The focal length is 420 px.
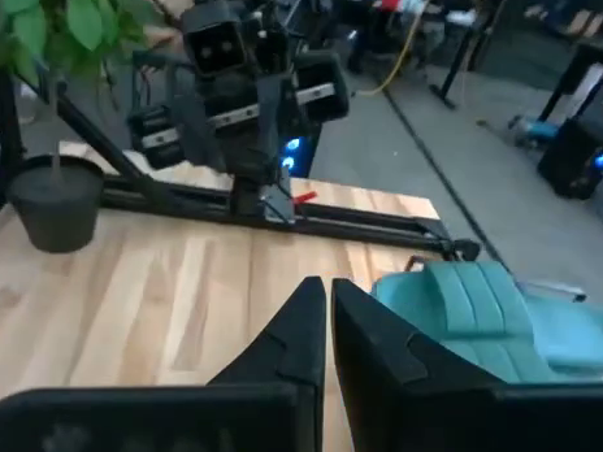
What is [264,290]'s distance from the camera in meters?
0.615

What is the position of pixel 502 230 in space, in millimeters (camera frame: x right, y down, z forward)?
(1253, 27, 2636)

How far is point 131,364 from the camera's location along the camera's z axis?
1.564ft

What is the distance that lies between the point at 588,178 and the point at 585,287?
3.904 ft

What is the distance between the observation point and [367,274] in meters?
0.688

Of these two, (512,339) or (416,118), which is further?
(416,118)

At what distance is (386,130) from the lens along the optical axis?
357.0 centimetres

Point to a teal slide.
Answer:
[494, 321]

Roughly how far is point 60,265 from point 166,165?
29.4 cm

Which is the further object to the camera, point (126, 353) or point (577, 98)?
point (577, 98)

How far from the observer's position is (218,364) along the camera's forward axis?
1.643ft

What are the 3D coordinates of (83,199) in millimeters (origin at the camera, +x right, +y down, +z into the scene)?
(-286, -35, 550)

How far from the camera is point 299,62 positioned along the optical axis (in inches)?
13.78

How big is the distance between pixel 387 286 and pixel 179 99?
0.828ft

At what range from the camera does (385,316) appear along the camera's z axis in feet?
0.269

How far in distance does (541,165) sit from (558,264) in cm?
131.3

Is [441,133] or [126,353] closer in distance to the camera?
[126,353]

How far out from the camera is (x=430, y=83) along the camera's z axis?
4840mm
